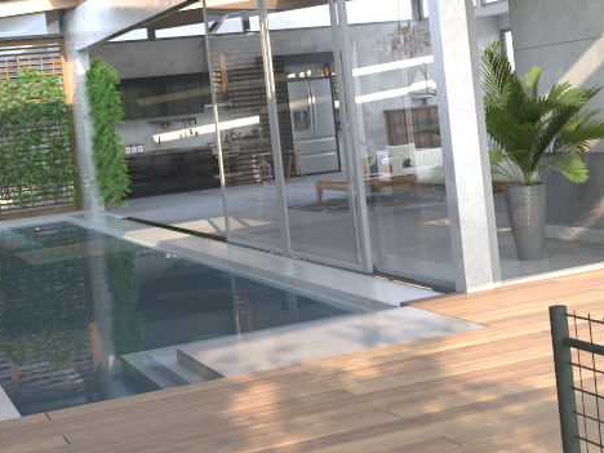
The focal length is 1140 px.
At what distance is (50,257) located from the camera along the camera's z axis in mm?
13584

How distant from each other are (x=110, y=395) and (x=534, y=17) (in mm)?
3922

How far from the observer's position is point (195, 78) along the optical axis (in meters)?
22.3

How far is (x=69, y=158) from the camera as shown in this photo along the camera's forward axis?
20268 mm

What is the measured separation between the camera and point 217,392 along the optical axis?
5.74 metres

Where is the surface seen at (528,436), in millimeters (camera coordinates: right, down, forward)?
(876, 808, 4509)

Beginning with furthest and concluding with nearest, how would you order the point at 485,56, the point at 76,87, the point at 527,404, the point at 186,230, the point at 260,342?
1. the point at 76,87
2. the point at 186,230
3. the point at 485,56
4. the point at 260,342
5. the point at 527,404

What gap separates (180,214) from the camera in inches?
670

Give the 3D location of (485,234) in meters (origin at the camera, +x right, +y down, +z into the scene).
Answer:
(1.25, 0.05, 7.81)

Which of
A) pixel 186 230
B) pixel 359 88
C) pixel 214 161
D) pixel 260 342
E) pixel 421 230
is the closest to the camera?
pixel 260 342

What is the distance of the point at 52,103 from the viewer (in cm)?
1982

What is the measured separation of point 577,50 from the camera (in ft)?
26.5

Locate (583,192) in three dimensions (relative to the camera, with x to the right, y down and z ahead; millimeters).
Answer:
(2012, -241, 8158)

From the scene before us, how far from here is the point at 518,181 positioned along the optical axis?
7.95 metres

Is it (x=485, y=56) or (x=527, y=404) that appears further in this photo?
(x=485, y=56)

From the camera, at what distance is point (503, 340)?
6.24m

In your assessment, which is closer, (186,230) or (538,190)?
(538,190)

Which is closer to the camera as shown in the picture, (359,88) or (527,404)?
(527,404)

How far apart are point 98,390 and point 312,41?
424cm

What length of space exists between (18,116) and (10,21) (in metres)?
1.67

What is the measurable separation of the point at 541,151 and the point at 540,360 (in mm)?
2642

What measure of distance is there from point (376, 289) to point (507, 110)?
1.66m

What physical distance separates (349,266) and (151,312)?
1.73 metres
